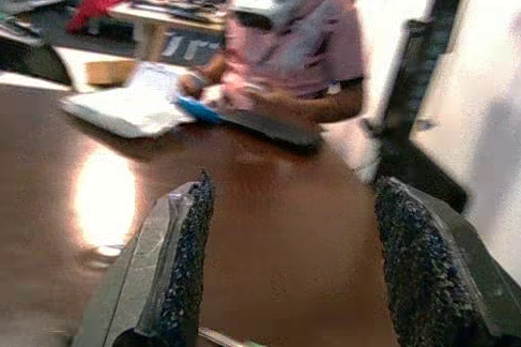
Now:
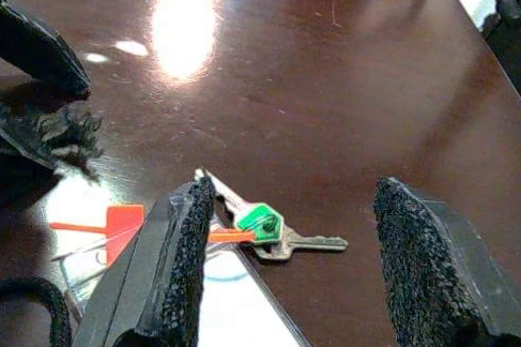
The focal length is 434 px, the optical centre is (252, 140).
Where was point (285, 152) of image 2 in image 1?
[259, 306]
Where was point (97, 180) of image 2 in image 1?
out of view
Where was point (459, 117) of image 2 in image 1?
[364, 252]
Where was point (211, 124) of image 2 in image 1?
hidden
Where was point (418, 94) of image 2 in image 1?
[334, 242]
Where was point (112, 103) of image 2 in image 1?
hidden
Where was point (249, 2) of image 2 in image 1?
hidden
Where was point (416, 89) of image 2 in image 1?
[332, 239]
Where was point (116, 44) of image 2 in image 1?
hidden
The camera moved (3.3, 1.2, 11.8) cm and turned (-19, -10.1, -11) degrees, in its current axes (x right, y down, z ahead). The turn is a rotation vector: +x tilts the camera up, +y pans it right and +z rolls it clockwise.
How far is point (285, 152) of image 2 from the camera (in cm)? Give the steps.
Same point in image 1: (259, 306)
Lens distortion: small
Without the rotation = (259, 306) rotated by (19, 10.1, 11) degrees = (317, 162)
Disparity in x = 317 - 285 = 32 px
Pixels from centre = 317 - 252 = 65 px
Depth = (focal length * move right - pixels from centre * move ahead) / disparity = (434 * 3.3 - 65 * 11.8) / 32 = (1432.2 - 767) / 32 = 665.2 / 32 = 20.8 cm
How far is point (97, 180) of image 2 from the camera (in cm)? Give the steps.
Same point in image 1: out of view, so can't triangulate
Depth ~ 17.3 cm
